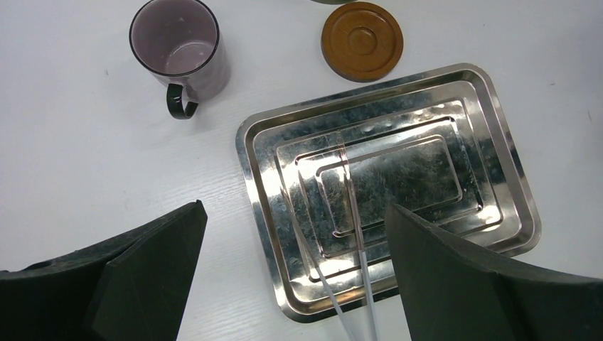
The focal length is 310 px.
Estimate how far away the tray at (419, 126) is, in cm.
40.1
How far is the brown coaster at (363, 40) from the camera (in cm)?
41.7
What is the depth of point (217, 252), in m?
0.368
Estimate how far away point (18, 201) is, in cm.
35.8
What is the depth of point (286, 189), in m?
0.381
